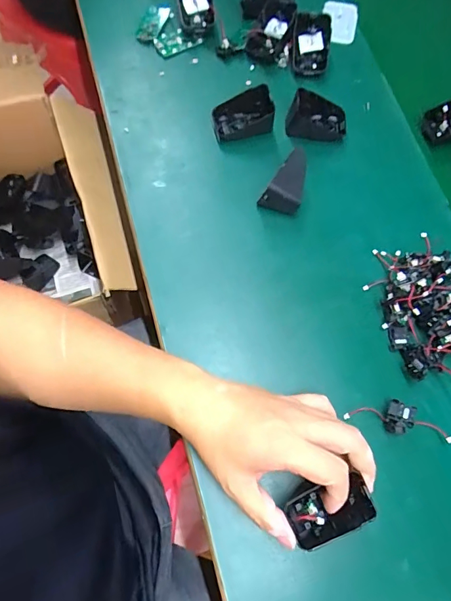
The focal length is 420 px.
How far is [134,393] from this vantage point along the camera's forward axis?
0.35 m

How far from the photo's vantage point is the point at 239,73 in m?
0.52

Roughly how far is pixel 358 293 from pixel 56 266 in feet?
1.92

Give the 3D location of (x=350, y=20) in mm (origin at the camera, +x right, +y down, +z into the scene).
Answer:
(162, -362, 547)

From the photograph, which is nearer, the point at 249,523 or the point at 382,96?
the point at 249,523

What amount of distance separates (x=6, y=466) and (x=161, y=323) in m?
0.19

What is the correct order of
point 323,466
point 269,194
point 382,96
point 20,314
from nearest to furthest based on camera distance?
point 323,466 < point 20,314 < point 269,194 < point 382,96

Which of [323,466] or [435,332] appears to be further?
[435,332]

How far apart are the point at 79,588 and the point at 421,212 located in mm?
477

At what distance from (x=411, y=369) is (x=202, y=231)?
0.25 metres

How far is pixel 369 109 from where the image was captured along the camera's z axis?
509 millimetres

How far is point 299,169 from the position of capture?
17.68 inches

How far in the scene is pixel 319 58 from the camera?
0.52 m

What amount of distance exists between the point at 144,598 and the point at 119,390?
0.23 m

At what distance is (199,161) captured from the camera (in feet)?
1.58

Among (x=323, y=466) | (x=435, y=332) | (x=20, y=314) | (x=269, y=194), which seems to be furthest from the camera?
(x=269, y=194)

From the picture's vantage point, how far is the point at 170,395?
1.151ft

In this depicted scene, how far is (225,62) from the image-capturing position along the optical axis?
52.2 centimetres

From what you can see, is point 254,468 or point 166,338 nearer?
point 254,468

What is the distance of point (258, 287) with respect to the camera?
17.63 inches

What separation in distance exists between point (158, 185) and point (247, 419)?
0.28 metres

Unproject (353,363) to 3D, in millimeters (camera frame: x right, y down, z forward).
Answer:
(125, 61, 415)

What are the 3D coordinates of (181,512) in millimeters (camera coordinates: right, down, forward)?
(-110, 529, 1062)
